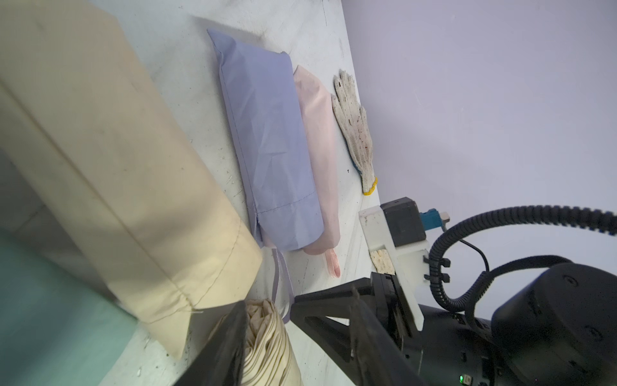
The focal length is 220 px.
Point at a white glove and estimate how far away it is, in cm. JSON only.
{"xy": [350, 113], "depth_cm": 40.5}
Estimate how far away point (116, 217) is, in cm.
8.8
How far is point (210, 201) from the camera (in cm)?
12.8
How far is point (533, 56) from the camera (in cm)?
37.8
